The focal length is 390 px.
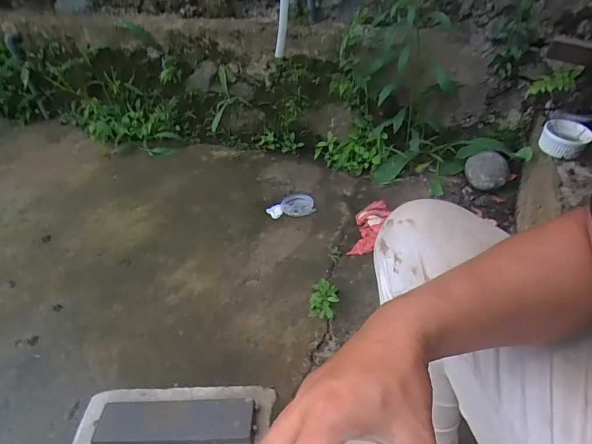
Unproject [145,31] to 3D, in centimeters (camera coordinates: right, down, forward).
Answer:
(-46.3, -59.1, 121.7)

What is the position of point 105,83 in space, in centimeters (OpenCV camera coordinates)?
(-65.9, -47.9, 136.4)

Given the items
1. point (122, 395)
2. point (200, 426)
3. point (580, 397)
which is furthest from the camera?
point (122, 395)

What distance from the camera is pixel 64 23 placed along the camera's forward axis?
1303 mm

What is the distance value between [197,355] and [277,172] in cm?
60.9

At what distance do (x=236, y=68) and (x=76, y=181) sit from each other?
61.5 centimetres

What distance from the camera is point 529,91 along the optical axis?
1.01 metres

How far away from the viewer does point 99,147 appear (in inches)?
53.55

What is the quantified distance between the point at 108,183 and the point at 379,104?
2.795 feet

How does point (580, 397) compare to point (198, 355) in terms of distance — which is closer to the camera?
point (580, 397)

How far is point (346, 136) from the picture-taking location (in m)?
1.28

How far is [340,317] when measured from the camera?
32.85 inches

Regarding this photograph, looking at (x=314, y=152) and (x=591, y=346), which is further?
(x=314, y=152)

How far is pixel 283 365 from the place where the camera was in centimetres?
77.2

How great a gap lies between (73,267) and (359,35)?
940mm

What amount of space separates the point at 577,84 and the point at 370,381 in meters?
1.03

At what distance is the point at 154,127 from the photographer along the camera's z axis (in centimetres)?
139.4

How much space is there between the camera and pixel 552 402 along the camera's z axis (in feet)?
1.13

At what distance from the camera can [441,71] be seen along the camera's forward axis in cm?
109.0

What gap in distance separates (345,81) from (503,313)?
36.42 inches

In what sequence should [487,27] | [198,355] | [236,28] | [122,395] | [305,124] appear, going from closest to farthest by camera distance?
[122,395] < [198,355] < [487,27] < [236,28] < [305,124]

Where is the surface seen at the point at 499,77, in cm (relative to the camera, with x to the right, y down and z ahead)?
(53.2, -37.8, 100.3)

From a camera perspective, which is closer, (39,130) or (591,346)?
(591,346)
